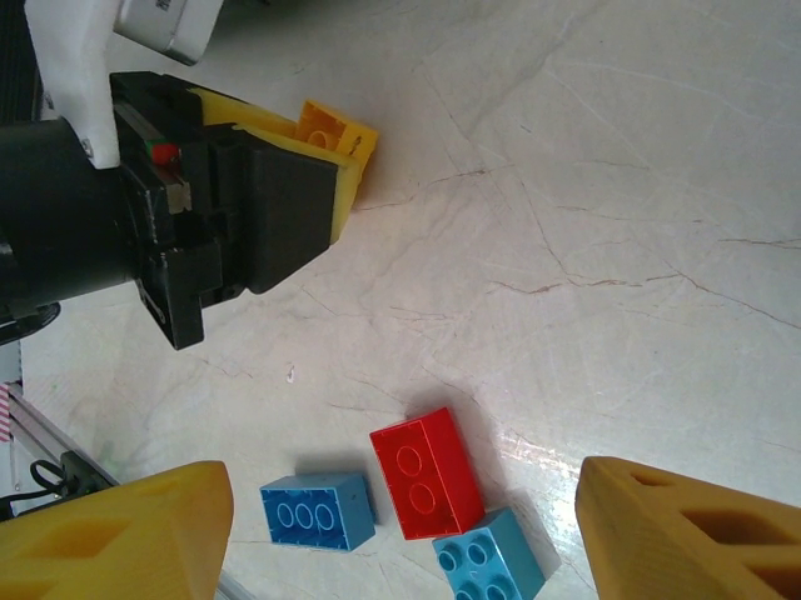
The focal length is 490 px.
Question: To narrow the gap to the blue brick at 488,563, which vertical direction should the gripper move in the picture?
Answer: down

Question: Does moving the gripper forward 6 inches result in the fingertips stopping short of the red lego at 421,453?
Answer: no

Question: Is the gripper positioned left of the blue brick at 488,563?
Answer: yes

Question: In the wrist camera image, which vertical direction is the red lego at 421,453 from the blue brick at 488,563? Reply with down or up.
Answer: up

